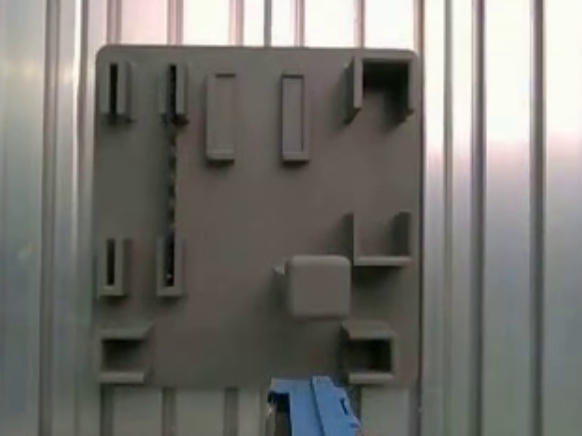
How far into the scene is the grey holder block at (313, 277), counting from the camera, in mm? 334 mm.
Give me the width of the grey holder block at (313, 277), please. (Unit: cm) Roughly 3.0 cm.
